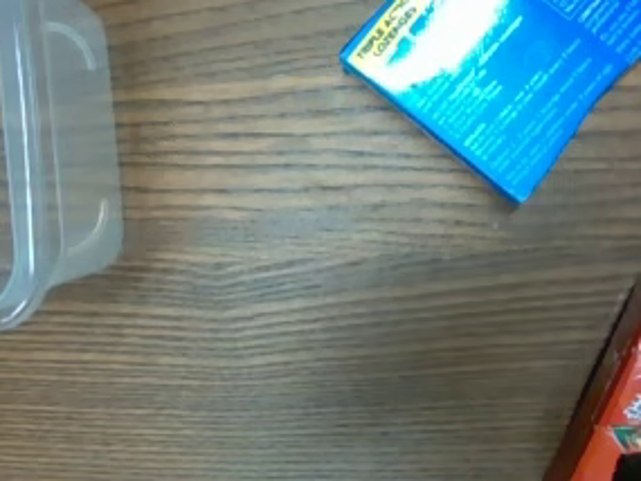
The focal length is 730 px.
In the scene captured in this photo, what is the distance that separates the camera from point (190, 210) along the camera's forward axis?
0.967 ft

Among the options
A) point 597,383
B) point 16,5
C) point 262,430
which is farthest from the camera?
point 262,430

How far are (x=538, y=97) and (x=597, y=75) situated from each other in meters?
0.02

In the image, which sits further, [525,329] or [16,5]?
[525,329]

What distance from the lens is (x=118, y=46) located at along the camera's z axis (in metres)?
0.29

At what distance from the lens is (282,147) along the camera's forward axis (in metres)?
0.29

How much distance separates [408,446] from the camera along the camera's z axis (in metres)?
0.29

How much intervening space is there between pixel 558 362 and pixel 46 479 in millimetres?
216

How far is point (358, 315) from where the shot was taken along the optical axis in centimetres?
28.9

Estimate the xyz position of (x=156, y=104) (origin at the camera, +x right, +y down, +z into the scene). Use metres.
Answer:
(-0.068, -0.056, 0.295)

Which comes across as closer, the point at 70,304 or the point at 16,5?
the point at 16,5

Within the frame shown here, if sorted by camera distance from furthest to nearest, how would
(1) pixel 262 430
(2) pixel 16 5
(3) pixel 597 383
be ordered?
(1) pixel 262 430 → (3) pixel 597 383 → (2) pixel 16 5

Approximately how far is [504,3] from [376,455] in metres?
0.17

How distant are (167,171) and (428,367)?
12.9cm

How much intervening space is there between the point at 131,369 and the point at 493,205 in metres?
0.16

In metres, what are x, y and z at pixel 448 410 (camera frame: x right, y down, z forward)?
(0.048, 0.065, 0.287)

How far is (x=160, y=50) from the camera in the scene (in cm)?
29.4

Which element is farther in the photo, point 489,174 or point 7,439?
point 7,439

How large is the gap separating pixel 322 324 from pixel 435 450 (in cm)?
6.4

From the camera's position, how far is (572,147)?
0.28m

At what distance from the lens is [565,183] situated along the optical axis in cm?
28.0

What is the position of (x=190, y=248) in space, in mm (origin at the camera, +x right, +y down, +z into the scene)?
(-54, 3, 295)

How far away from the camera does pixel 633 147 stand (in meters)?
0.28
